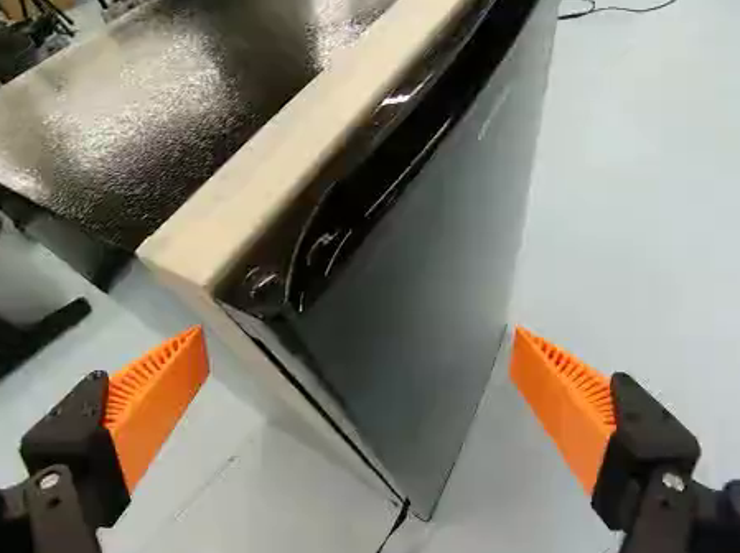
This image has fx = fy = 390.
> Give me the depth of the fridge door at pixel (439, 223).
Somewhere near 0.263 metres.
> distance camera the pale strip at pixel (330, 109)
About 0.214 metres from the camera.
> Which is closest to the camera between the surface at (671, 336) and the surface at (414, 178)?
The surface at (414, 178) is closer.
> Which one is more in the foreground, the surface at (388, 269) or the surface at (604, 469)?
The surface at (604, 469).
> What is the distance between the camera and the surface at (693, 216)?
About 1.057 metres.
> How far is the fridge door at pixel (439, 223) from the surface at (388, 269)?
The distance is about 0.066 metres.
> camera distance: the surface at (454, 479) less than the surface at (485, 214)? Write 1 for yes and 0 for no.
0
